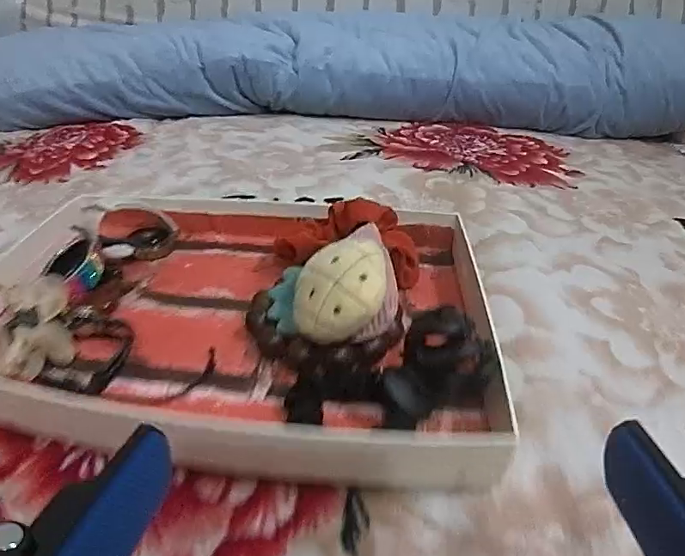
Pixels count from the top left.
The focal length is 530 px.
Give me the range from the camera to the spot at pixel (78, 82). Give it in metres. 0.762 m
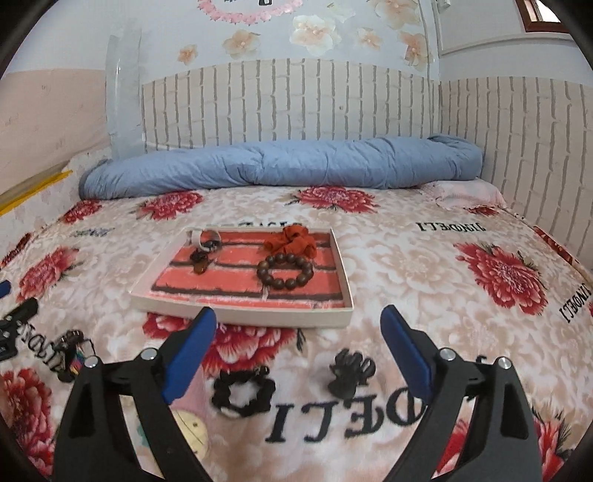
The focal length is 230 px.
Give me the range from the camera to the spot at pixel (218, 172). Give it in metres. 0.816 m
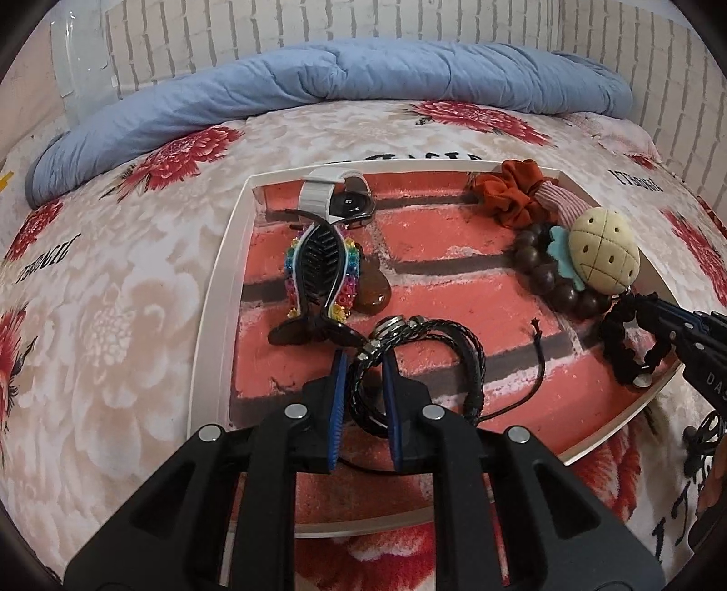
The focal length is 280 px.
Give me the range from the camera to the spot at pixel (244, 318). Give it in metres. 0.157 m
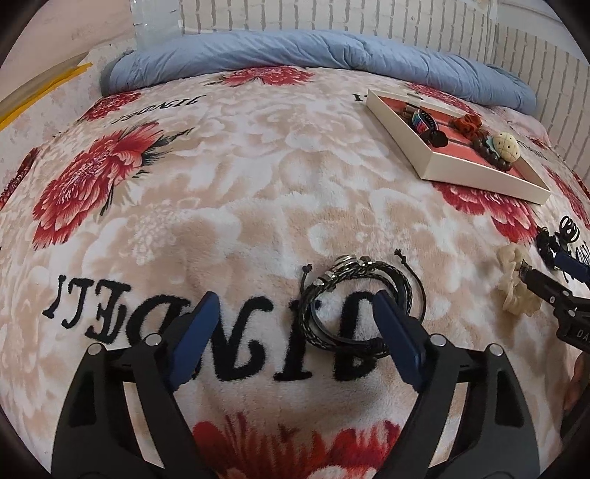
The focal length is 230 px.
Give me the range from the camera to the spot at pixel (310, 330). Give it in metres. 0.119 m
